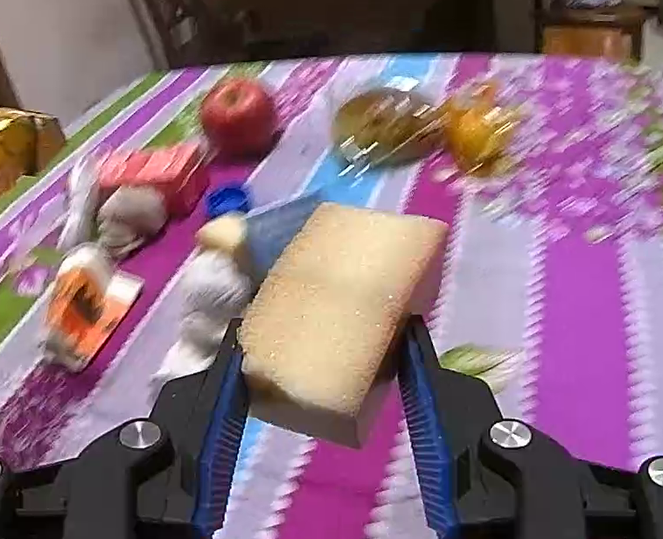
| the red carton at x=152, y=168 depth value | 44.7 cm |
| point x=212, y=428 depth value | 8.6 cm |
| the orange-printed cup at x=87, y=299 depth value | 35.4 cm |
| point x=239, y=283 depth value | 32.3 cm |
| the white cloth wad at x=209, y=290 depth value | 30.6 cm |
